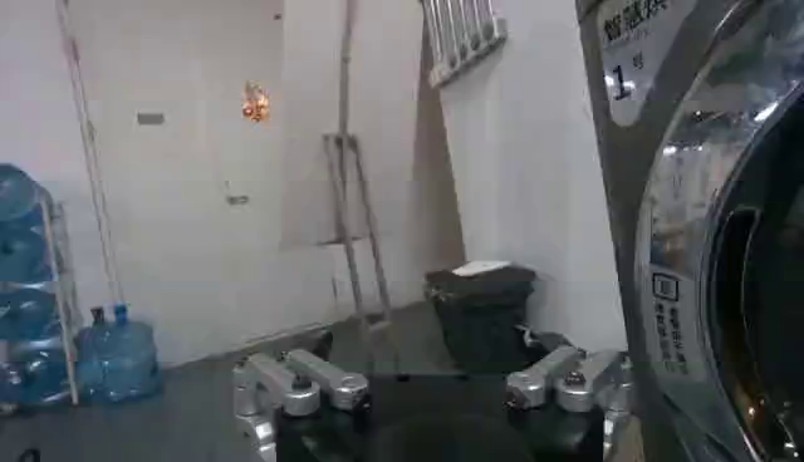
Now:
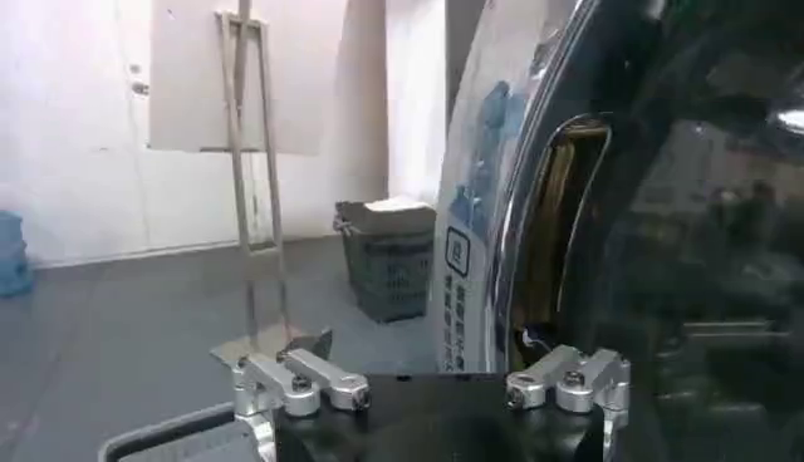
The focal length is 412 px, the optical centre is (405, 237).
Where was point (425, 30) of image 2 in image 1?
[483, 112]
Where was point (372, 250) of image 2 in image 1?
[469, 312]
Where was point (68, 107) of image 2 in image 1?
[179, 225]
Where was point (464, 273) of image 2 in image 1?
[675, 299]
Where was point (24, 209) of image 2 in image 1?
[152, 319]
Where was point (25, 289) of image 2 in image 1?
[158, 389]
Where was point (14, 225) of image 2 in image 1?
[146, 333]
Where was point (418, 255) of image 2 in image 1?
[512, 311]
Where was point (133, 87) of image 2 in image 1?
[227, 199]
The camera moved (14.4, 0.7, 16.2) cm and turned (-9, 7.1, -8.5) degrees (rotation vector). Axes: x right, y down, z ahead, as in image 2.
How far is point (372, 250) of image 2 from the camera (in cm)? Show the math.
In image 1: (469, 312)
Lens distortion: small
Without the rotation = (469, 312) rotated by (9, -7.1, 8.5) degrees = (410, 251)
Shift in x = 410 - 372 = 38 px
Pixels from centre = 410 - 405 = 5 px
Depth = (focal length * move right - pixels from centre * move ahead) / shift = (412 * 14.4 - 5 * 16.2) / 38 = (5932.8 - 81) / 38 = 5851.8 / 38 = 154.0 cm
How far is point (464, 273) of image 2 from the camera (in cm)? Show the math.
In image 1: (675, 299)
Lens distortion: small
Without the rotation = (675, 299) rotated by (9, -7.1, 8.5) degrees = (597, 264)
Shift in x = 597 - 464 = 133 px
Pixels from centre = 597 - 405 = 192 px
Depth = (focal length * move right - pixels from centre * move ahead) / shift = (412 * 14.4 - 192 * 16.2) / 133 = (5932.8 - 3110.4) / 133 = 2822.4 / 133 = 21.2 cm
